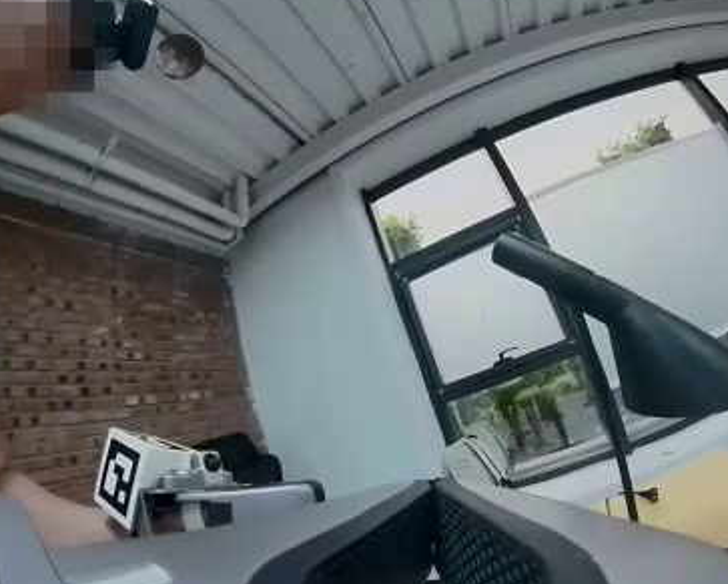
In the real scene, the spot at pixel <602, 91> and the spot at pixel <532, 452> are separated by 2.48 m, point to point.
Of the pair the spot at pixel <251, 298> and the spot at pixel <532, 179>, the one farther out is the spot at pixel <251, 298>.
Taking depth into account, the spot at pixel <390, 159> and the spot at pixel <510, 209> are 0.87 m apart.
